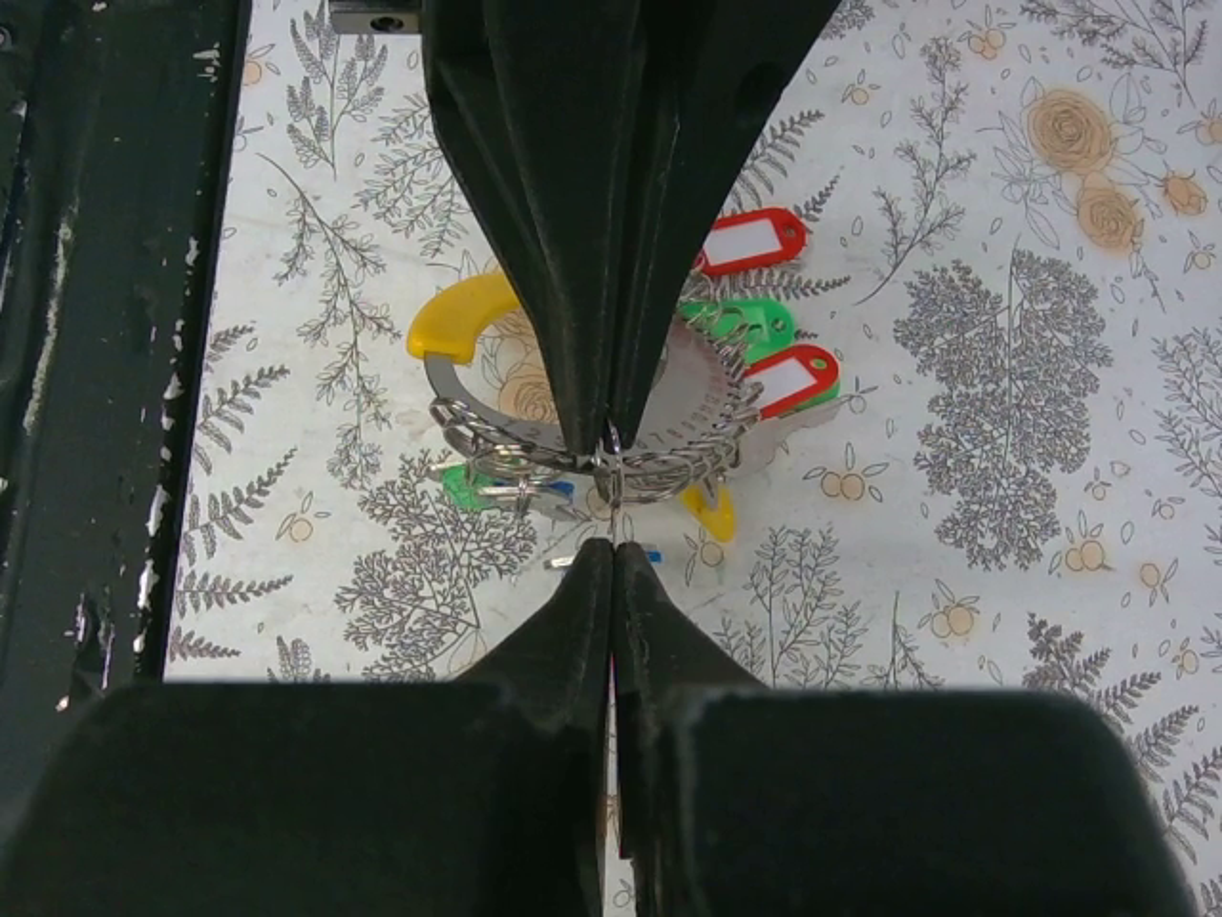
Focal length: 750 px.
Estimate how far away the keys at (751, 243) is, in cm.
28.9
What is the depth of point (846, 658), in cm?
25.9
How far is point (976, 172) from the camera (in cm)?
30.2
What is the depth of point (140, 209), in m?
0.26
